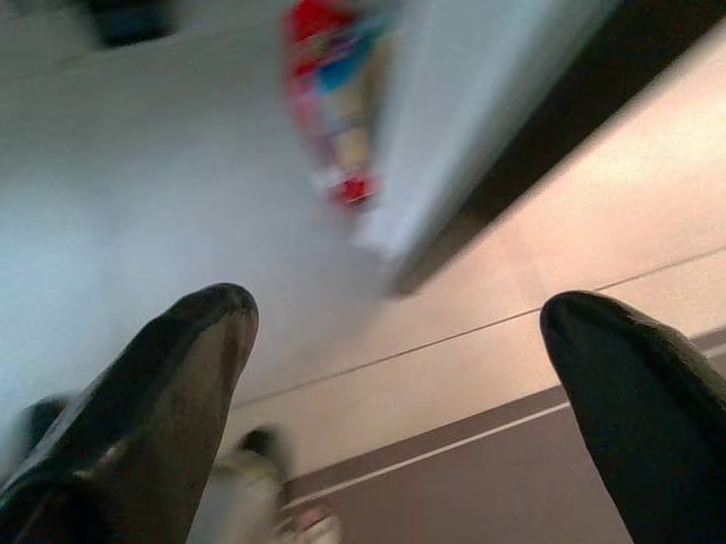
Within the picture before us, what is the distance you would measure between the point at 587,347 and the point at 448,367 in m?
0.615

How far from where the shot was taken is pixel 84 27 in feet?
2.600

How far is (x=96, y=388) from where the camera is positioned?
63 millimetres

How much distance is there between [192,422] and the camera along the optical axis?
0.234 feet

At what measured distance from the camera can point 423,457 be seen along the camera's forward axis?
65.2 centimetres

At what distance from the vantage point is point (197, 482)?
0.075 m

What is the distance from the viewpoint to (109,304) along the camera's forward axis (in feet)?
2.119

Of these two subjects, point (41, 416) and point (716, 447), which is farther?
point (41, 416)

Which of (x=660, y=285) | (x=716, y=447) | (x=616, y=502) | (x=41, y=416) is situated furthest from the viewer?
(x=660, y=285)

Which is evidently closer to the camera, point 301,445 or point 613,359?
point 613,359

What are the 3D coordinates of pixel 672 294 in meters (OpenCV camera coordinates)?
(0.518, 0.046, 0.757)

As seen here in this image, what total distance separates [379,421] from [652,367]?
2.036ft

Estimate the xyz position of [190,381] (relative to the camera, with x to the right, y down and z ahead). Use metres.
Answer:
(-0.026, 0.017, 0.069)

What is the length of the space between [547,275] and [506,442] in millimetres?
266

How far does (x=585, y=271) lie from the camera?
2.437ft

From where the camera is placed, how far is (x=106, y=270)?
66.0 cm

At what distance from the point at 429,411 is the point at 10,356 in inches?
23.07

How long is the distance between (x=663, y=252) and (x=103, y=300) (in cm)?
89.3

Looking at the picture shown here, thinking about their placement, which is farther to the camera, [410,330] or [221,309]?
[410,330]

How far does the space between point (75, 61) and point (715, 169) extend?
45.41 inches

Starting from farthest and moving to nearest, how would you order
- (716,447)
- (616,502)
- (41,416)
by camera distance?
(41,416) → (616,502) → (716,447)

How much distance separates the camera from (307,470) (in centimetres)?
62.4

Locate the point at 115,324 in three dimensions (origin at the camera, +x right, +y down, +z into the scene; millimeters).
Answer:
(-349, 82, 640)
